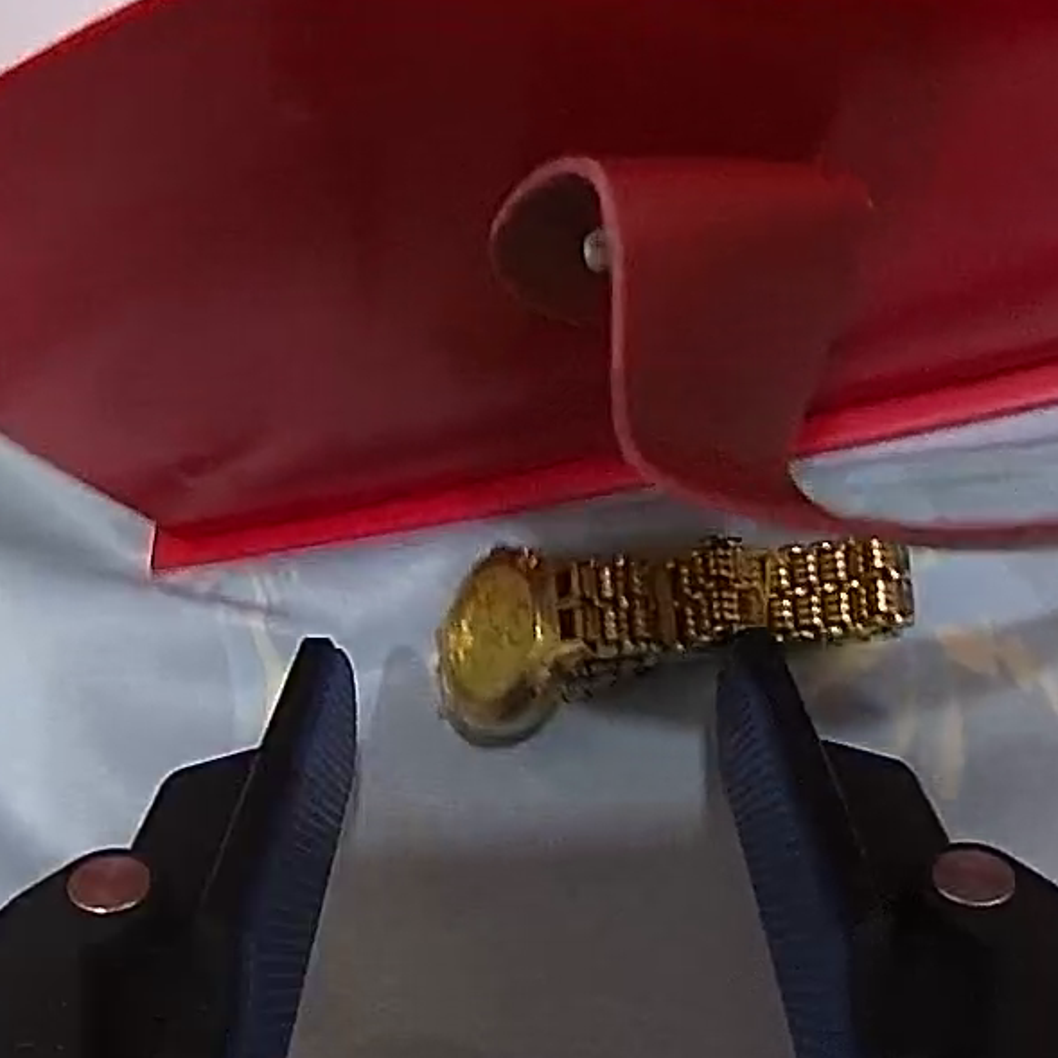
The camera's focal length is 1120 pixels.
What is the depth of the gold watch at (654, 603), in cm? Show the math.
Real span ≈ 5.5 cm
Edges: (435, 665), (878, 540)
Span in the image = √((878 − 435)² + (665 − 540)²) = 460 px
Depth = focal length × real span / span in the image = 1120 × 5.5 / 460 = 13.4 cm
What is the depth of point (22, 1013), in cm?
6.3
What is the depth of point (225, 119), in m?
0.090
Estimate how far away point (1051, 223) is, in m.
0.100
